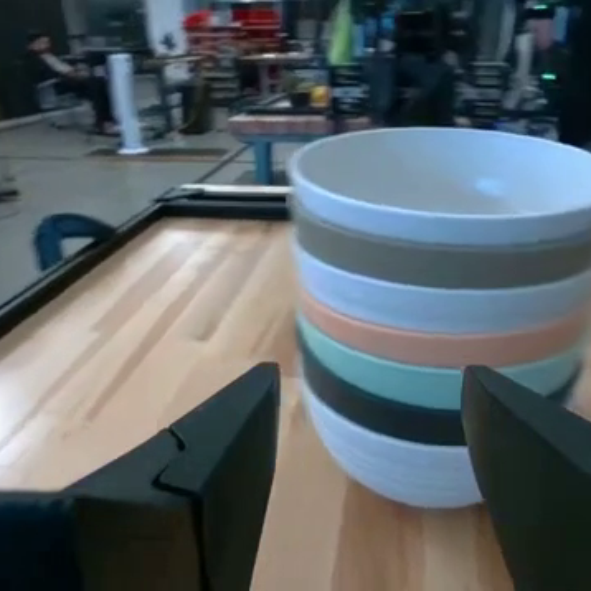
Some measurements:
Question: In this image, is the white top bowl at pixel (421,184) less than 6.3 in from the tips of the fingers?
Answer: no

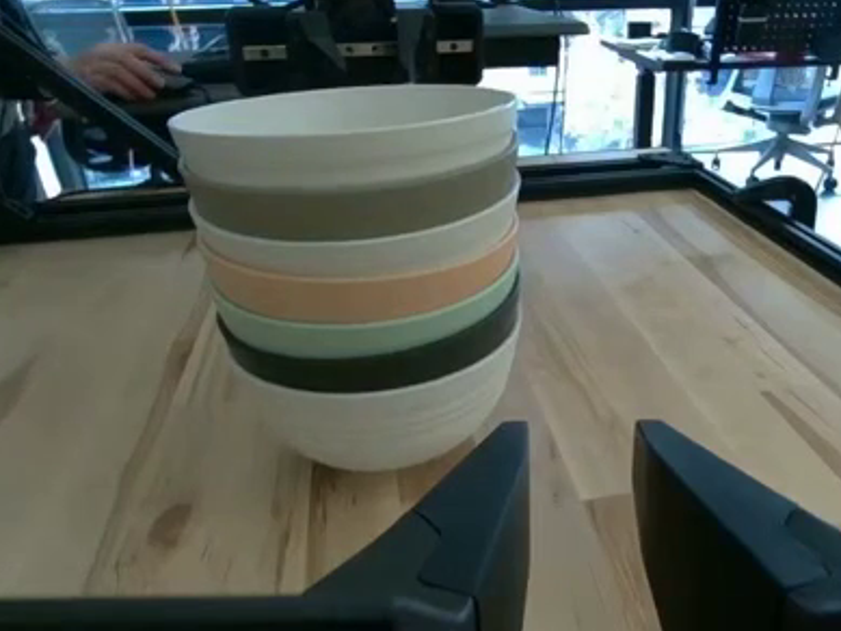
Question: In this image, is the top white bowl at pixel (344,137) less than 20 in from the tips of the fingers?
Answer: yes

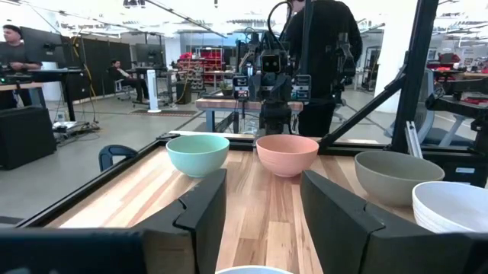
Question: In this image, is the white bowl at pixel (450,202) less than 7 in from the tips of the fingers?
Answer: no

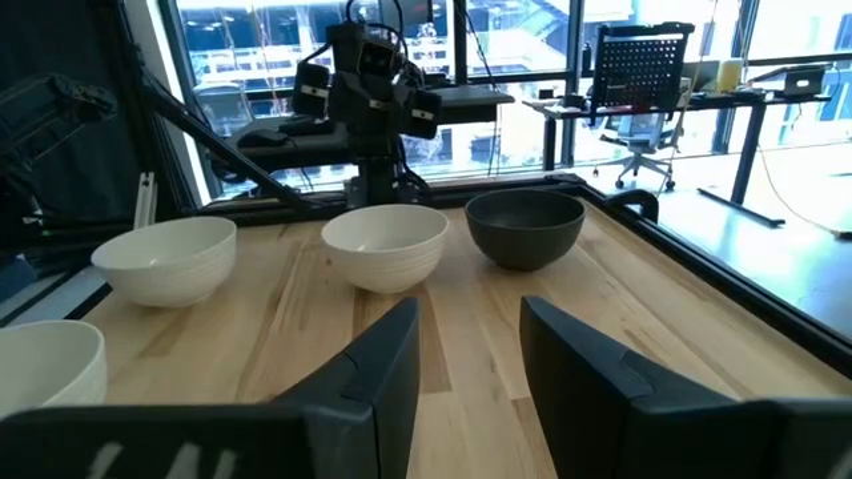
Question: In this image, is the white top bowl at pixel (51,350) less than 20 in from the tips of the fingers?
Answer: yes

